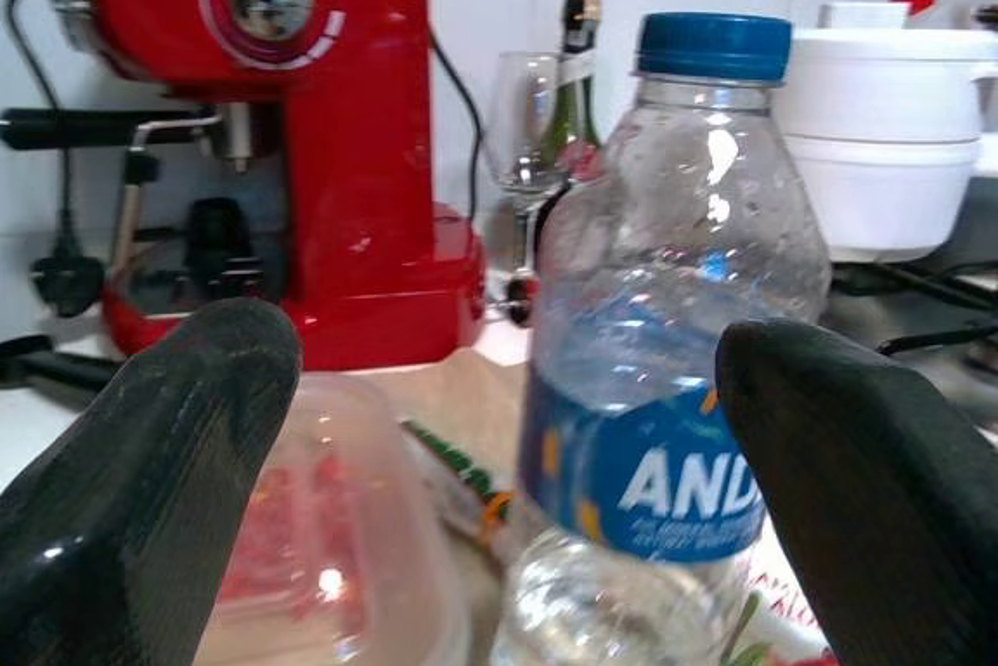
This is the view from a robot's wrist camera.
1. Right or left: which way would the bottle need to move to be horizontally centred in the frame?
Left.
2. is the blue cap at pixel (726, 45) down or up from the bottle in the photo? one word answer
Up.
3. Is the blue cap at pixel (726, 45) too wide for the jaws at an opening of 2.8 centimeters?
No.
4. Right or left? Which way must the blue cap at pixel (726, 45) be moved for it to appear horizontally centred in the photo?
Left.
